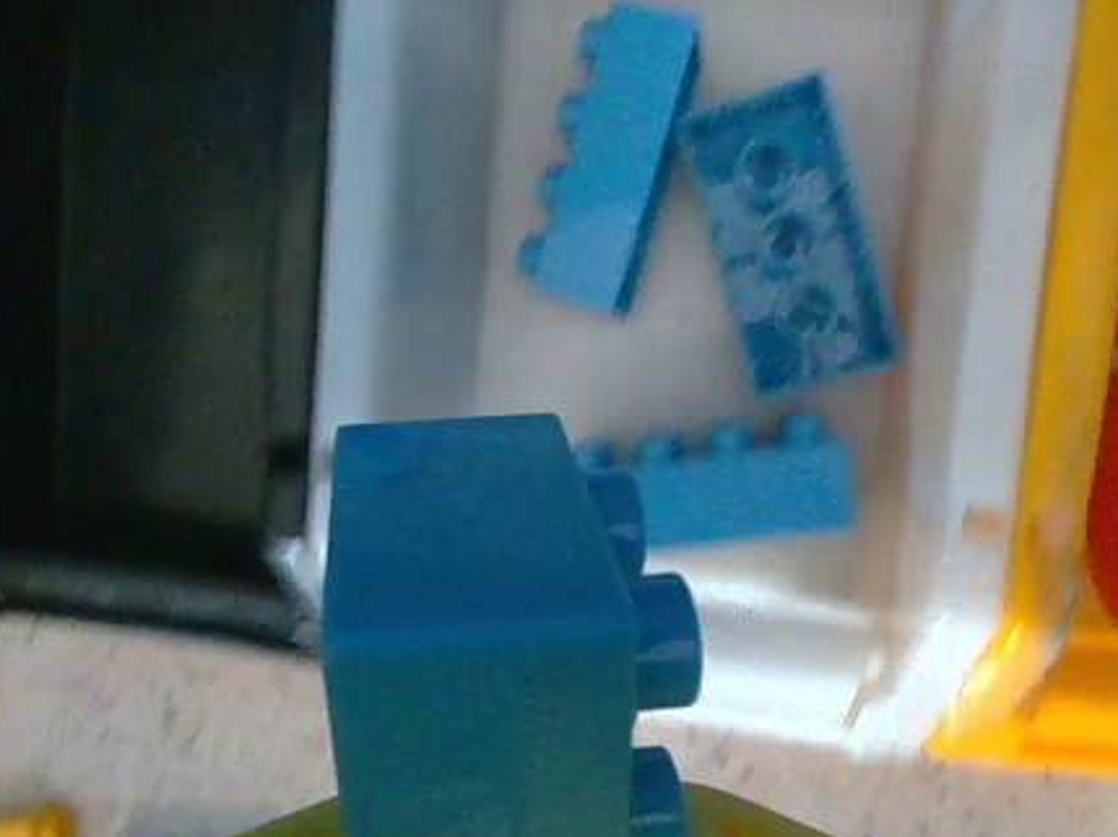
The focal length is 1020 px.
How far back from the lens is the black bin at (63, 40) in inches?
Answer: 10.4in.
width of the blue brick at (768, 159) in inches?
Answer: 1.2in.
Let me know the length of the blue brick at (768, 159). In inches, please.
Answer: 2.5in.
